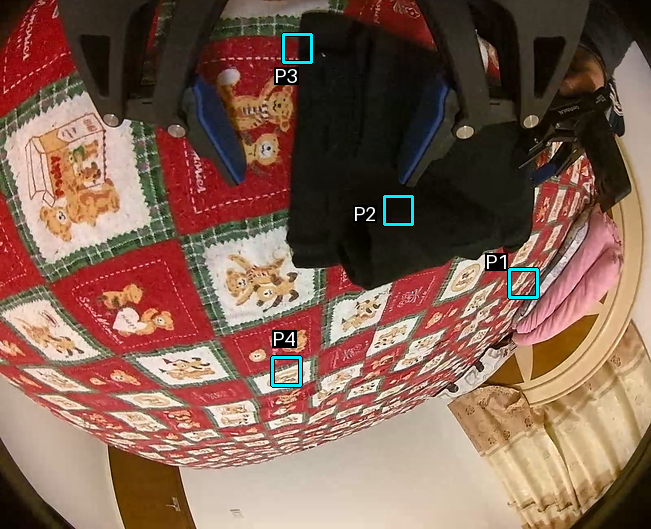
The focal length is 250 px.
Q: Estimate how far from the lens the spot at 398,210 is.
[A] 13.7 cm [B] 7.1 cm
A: [A]
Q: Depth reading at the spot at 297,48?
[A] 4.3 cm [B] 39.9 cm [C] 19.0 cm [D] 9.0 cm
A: [D]
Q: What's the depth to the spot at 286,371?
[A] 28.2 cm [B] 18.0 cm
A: [A]
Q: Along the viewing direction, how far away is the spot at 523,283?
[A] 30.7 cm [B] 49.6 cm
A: [B]
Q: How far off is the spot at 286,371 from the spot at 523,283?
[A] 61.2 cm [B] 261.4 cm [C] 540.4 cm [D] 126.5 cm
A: [A]
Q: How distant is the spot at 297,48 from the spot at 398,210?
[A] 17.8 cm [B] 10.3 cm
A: [B]
